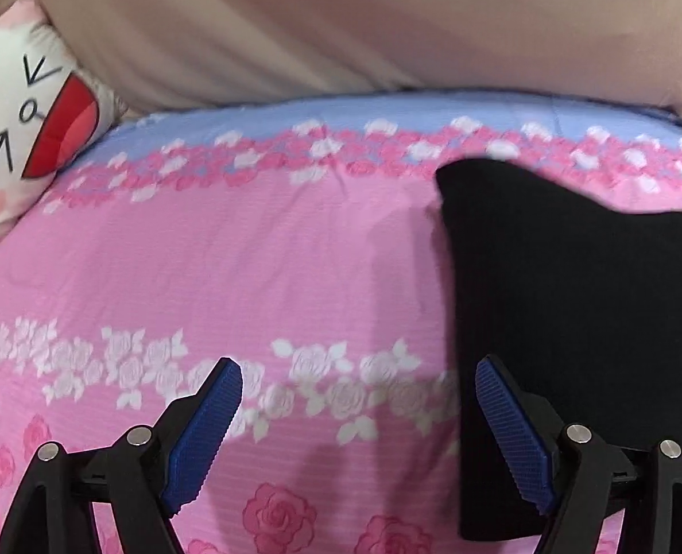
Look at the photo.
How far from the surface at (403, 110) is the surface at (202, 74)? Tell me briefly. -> roughly 28.9 cm
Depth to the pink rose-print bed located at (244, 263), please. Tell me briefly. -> Around 25.7 cm.
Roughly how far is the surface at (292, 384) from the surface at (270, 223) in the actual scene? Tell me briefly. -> Approximately 14.4 cm.
